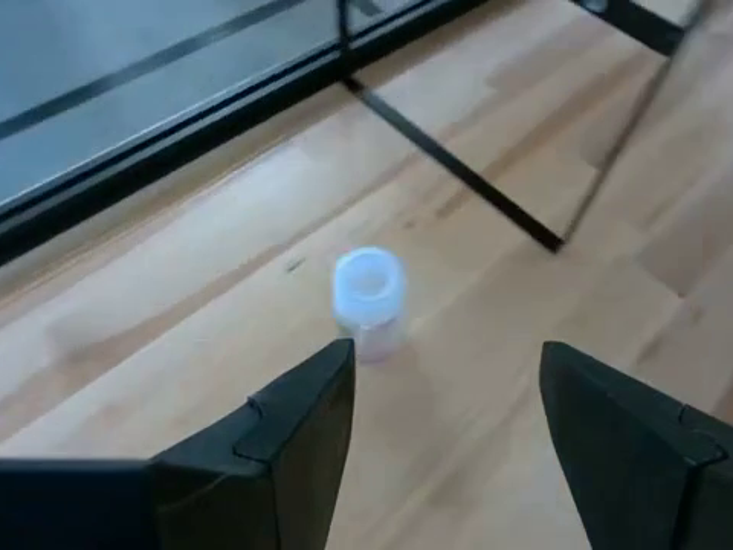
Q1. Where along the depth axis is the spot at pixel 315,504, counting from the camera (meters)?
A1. around 0.075 m

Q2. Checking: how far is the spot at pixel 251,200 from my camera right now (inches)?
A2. around 12.4 in

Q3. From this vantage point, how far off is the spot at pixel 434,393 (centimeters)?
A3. around 25.0 cm

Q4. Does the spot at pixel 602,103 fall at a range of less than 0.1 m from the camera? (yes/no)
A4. no

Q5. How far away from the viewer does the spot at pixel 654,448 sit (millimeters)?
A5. around 62 mm

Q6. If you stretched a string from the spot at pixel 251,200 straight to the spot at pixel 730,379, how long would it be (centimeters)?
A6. around 29.4 cm

